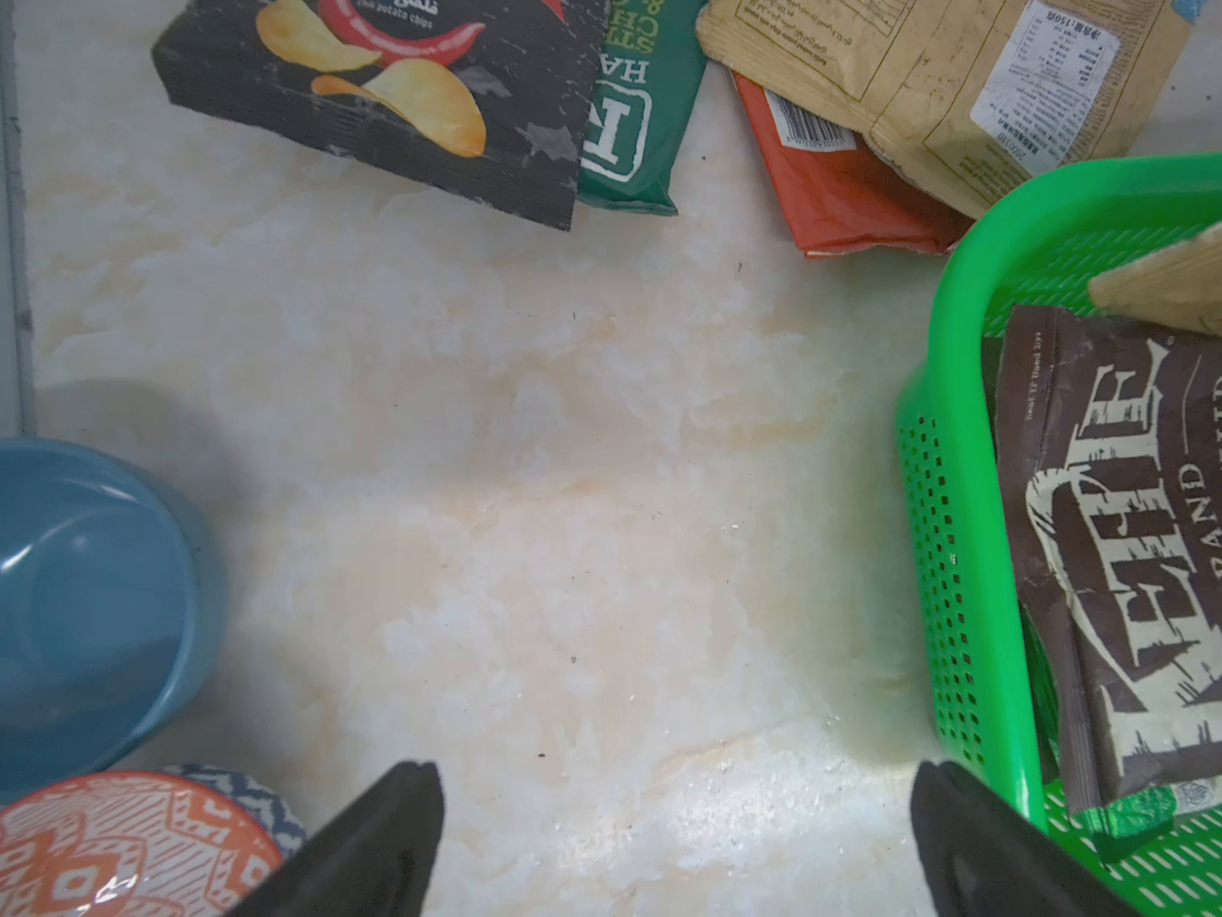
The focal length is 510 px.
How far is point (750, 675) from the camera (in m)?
0.240
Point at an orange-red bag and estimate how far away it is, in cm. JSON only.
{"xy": [850, 205], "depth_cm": 24.3}
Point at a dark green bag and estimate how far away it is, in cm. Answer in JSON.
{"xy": [651, 62], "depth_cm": 24.7}
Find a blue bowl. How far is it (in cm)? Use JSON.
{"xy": [66, 558], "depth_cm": 20.5}
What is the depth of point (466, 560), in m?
0.229
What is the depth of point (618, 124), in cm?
23.9
